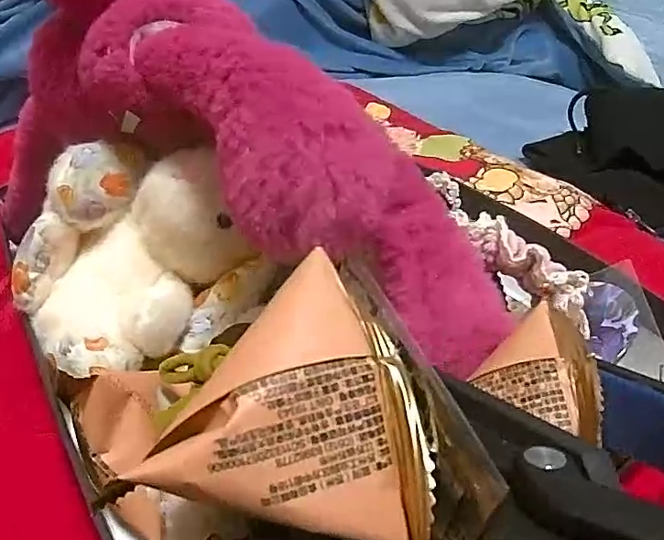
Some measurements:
1. Give a pixel on an orange triangular snack packet, and its distance along the optical axis in centimeters.
(300,436), 8.5 cm
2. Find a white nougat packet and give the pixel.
not found
3. What is the depth value of the magenta plush seen at (254,124), in centimeters?
13.1
4. At which pixel can you see a white plush, and how far away, in centimeters?
(127,270), 17.5 cm
